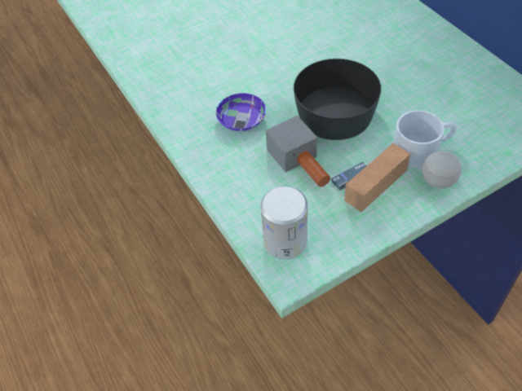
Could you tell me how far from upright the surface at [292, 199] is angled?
90°
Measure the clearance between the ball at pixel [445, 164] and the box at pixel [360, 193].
2.6 cm
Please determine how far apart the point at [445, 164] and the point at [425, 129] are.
12.5 cm
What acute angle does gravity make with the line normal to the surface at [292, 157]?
90°
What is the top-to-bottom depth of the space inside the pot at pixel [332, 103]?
6.6 cm
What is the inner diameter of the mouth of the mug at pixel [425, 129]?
7.7 cm
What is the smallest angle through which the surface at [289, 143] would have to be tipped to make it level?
0°
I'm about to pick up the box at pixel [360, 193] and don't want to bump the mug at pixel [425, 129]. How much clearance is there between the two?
0.5 cm
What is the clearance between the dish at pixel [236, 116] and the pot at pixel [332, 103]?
5.9 cm
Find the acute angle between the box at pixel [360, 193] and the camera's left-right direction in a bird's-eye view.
45°
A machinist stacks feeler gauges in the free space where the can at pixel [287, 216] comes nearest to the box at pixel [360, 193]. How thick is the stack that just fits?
9.8 cm
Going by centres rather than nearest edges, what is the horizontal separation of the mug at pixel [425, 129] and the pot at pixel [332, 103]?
17.8 cm
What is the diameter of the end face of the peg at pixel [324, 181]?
2.7 cm
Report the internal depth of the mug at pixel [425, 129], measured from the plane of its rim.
6.5 cm
